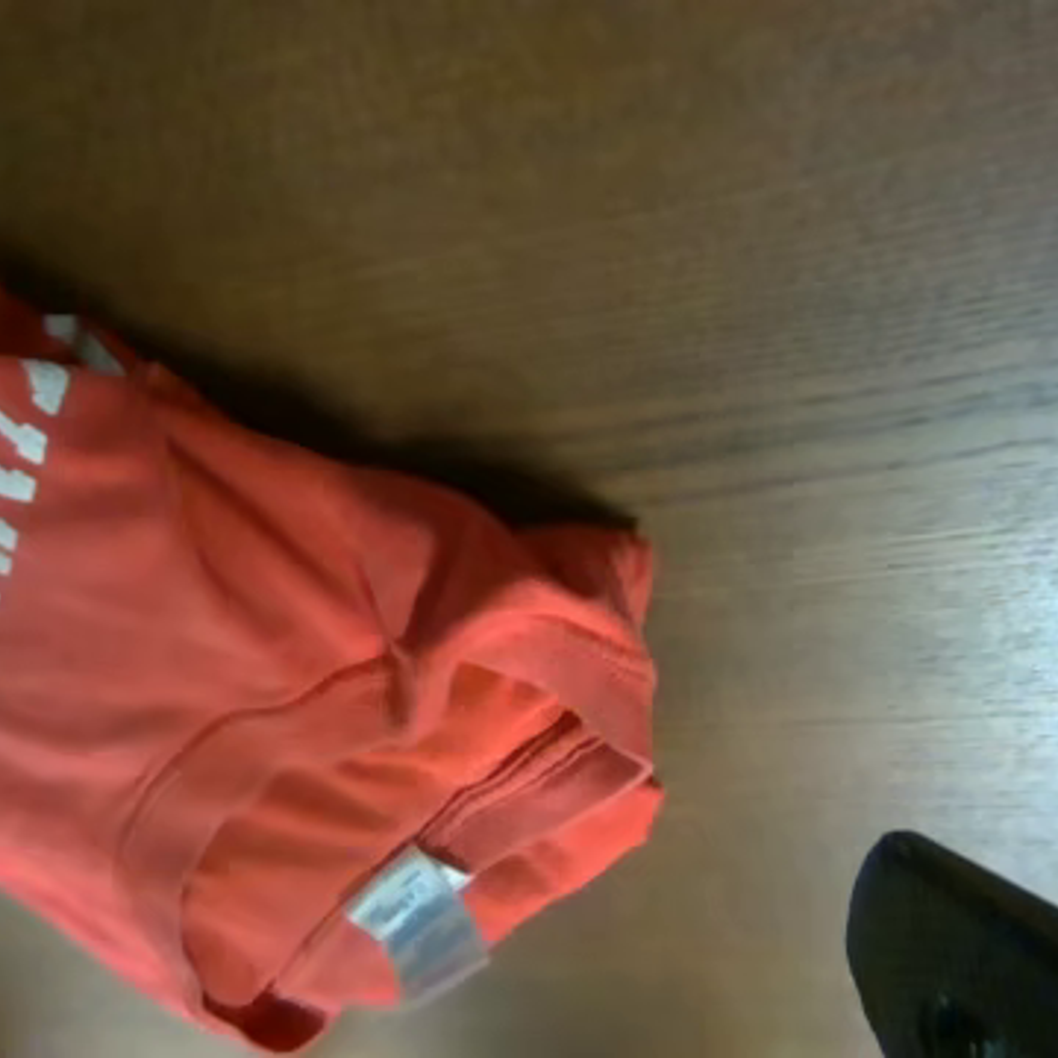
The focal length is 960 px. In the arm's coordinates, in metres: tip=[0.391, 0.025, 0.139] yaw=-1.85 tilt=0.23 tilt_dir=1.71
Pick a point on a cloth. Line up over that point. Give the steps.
Cloth: at (166, 648)
Going straight down, the gripper lands at: (546, 362)
Error right in the picture ≈ -0.086 m
Error up in the picture ≈ -0.067 m
Picture right, in the arm's axes = (cos(yaw), sin(yaw)) = (cos(-1.85), sin(-1.85)) = (-0.276, -0.961)
Picture up, in the arm's axes = (-sin(yaw), cos(yaw)) = (0.961, -0.276)
Move = error right × picture right + error up × picture up = -0.086 × (-0.276, -0.961) + (-0.067) × (0.961, -0.276) = (-0.041, 0.101) m
Goal = tip + move = (0.391, 0.025) + (-0.041, 0.101) = (0.350, 0.126) m
Length of the move = √((-0.041)² + 0.101²) = 0.109 m
Already lined up (within 0.02 m)? 0.109 ≥ 0.02, so no
